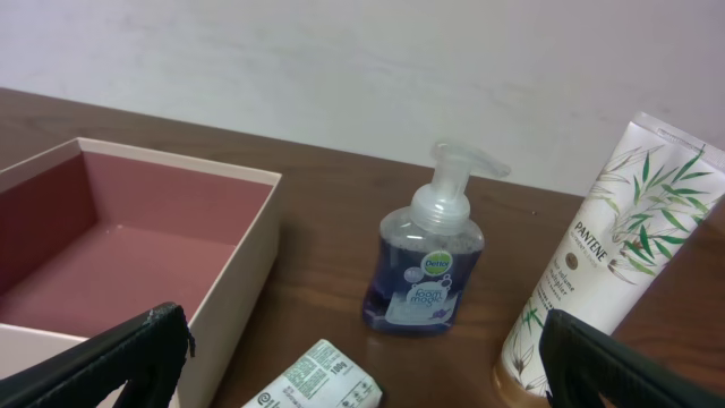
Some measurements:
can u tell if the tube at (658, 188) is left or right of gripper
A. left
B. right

B.

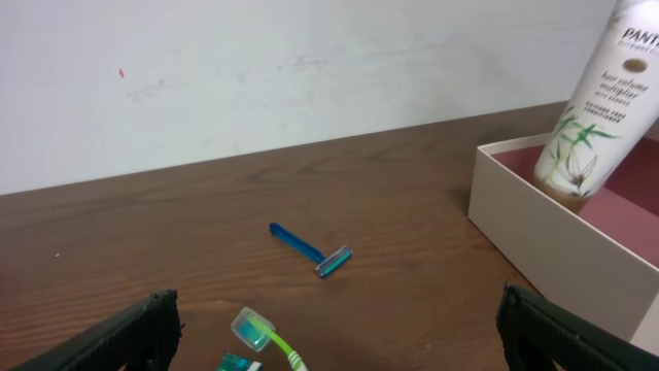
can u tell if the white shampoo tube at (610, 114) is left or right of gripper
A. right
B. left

A.

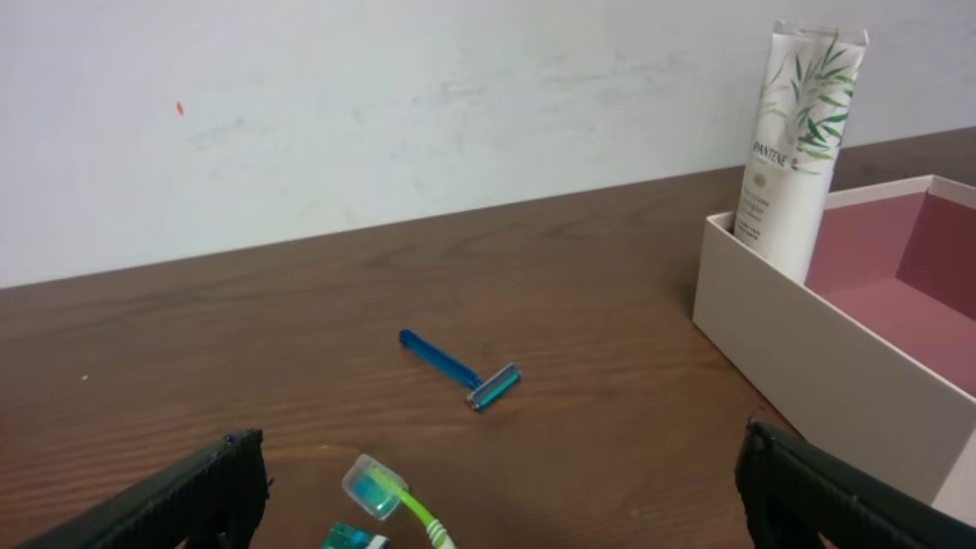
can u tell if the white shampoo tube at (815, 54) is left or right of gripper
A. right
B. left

A.

